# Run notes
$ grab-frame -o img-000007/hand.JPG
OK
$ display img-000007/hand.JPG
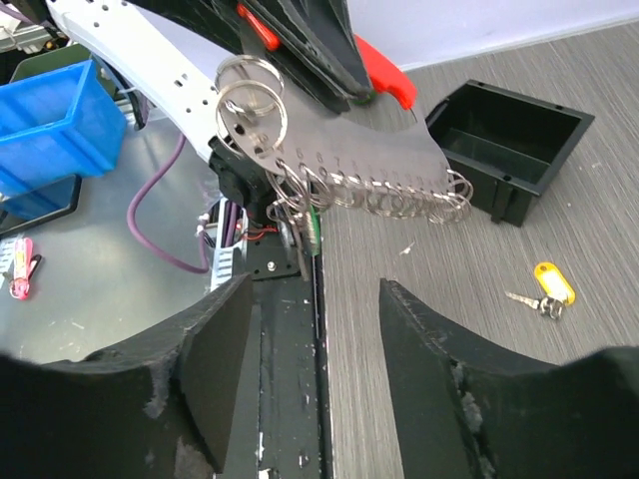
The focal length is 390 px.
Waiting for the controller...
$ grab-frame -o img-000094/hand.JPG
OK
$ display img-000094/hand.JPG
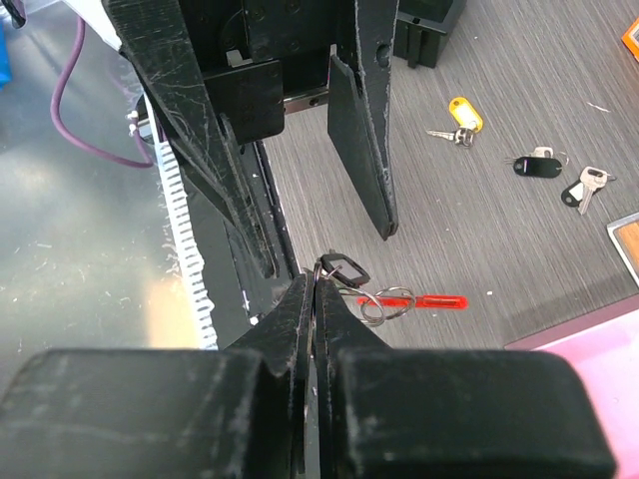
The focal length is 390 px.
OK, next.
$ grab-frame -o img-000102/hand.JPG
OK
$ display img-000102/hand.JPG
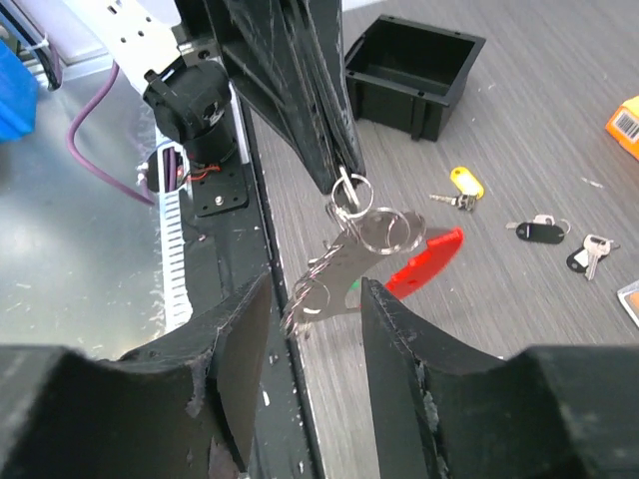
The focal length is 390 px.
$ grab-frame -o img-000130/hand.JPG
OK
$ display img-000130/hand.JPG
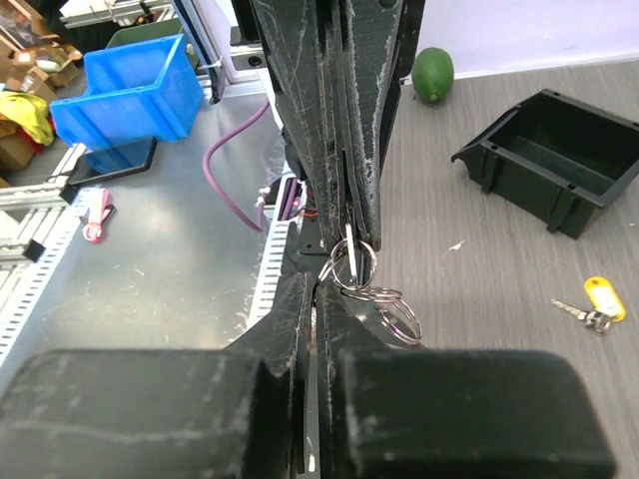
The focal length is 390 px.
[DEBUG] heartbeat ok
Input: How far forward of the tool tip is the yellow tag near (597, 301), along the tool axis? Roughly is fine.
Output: About 12 cm
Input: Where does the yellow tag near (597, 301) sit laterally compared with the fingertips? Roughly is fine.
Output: Right by 28 cm
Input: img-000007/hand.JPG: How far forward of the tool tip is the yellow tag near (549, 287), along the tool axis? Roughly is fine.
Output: About 13 cm
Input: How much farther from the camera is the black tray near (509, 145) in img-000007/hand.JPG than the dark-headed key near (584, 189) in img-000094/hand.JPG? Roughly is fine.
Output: 7 cm
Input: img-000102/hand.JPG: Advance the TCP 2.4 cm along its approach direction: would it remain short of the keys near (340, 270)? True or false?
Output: True
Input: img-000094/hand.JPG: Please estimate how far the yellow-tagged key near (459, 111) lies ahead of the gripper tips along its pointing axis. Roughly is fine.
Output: About 32 cm
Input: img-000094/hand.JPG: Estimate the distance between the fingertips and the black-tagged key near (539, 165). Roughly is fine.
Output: About 38 cm
